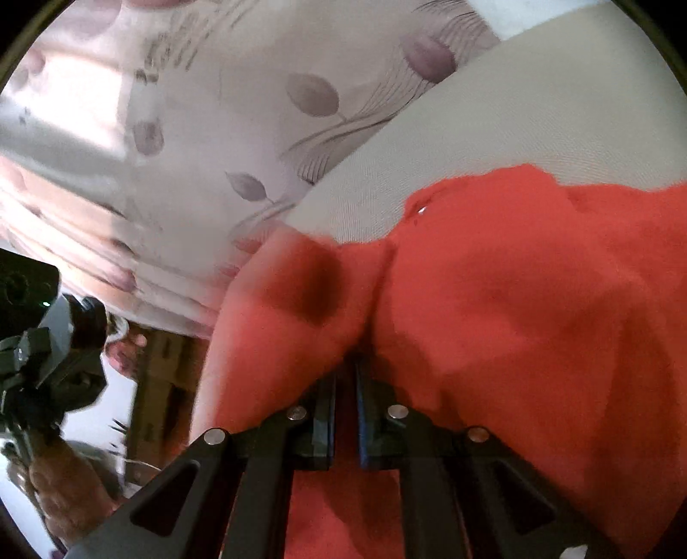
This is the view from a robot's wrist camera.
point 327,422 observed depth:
75 mm
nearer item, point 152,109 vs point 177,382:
point 152,109
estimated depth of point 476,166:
151 mm
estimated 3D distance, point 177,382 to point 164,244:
794 mm
